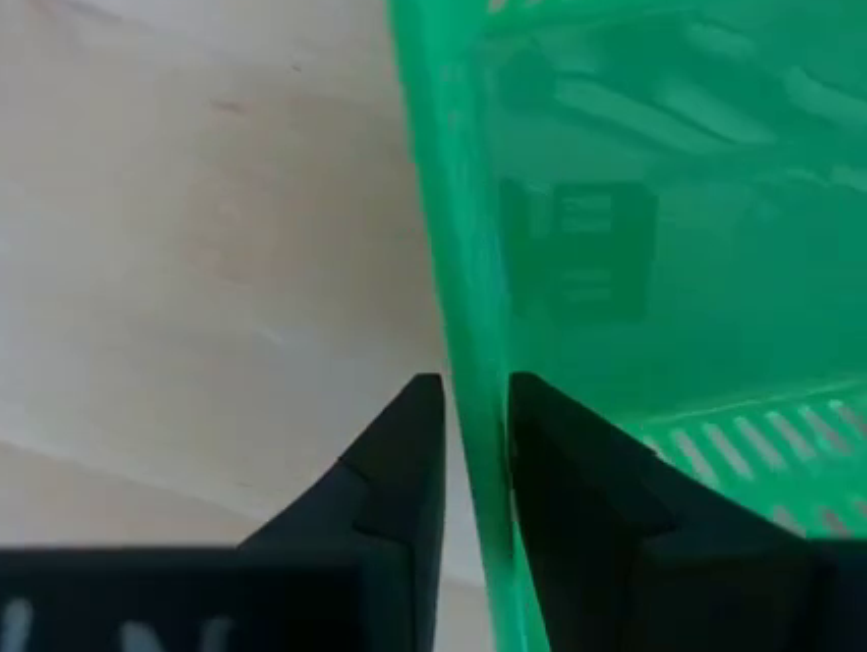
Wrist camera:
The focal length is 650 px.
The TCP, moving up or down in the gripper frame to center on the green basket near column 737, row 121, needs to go 4.5 cm up.
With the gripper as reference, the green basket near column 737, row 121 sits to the right.
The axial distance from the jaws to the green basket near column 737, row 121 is 3.1 cm.
